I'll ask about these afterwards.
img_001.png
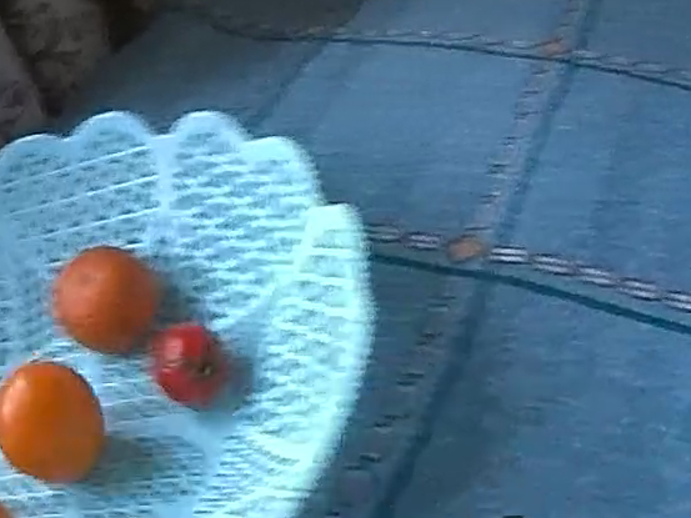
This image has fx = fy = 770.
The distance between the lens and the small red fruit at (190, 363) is 9 in.
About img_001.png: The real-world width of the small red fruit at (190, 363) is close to 1 in.
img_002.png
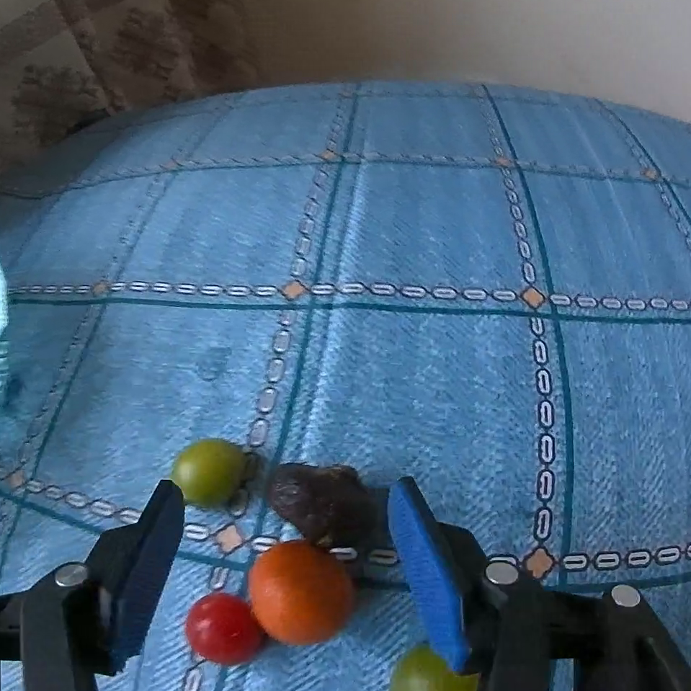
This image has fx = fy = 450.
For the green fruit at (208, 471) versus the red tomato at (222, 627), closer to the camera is the red tomato.
